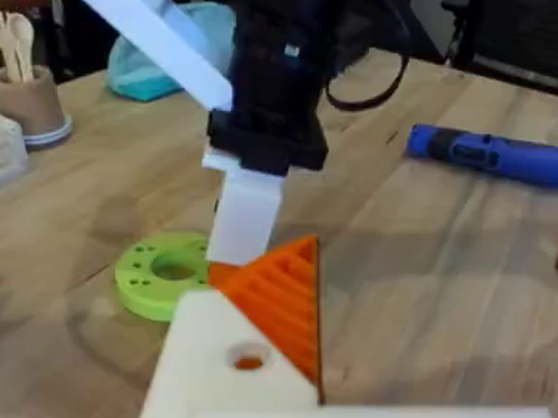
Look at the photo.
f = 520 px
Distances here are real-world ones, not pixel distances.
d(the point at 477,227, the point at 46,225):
0.404 m
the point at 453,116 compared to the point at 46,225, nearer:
the point at 46,225
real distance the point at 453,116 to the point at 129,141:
0.448 m
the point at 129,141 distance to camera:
0.607 m
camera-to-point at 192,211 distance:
0.502 m
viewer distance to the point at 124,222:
0.480 m
